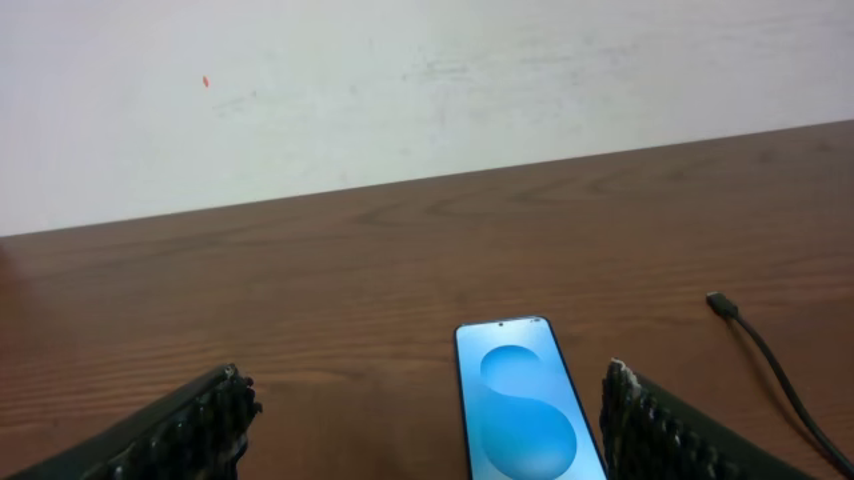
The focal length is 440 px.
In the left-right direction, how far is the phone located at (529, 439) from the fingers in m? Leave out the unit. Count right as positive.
0.058
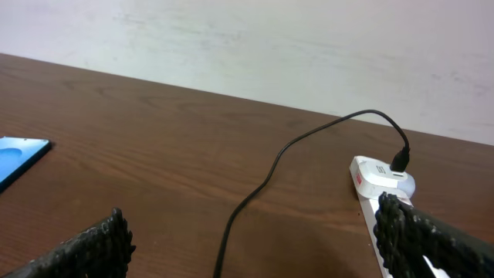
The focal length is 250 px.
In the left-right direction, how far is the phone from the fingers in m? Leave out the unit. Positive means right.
-0.316
